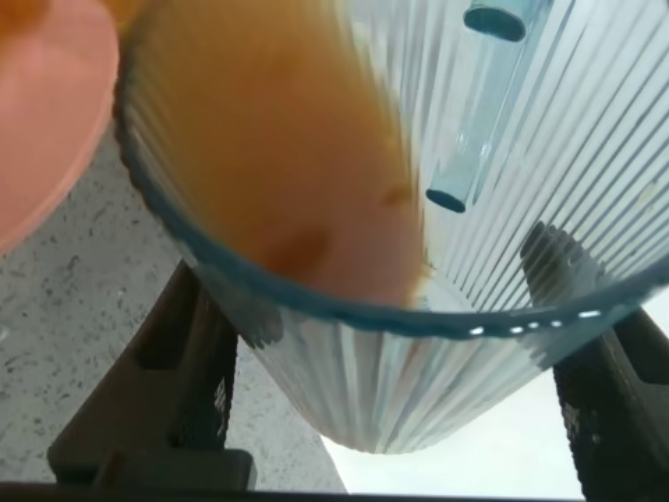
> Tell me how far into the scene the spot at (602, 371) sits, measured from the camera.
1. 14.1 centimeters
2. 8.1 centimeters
2. 8.1 centimeters
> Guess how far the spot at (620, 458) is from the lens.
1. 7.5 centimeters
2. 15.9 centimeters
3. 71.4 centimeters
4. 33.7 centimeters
1. 7.5 centimeters
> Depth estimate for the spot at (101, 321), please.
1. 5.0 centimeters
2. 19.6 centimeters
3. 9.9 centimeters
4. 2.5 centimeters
2. 19.6 centimeters
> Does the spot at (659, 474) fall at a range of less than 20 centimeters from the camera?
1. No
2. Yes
2. Yes
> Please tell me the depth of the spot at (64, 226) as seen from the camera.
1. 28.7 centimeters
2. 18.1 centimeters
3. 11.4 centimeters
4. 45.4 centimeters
2. 18.1 centimeters
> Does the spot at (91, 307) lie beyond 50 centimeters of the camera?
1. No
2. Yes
1. No
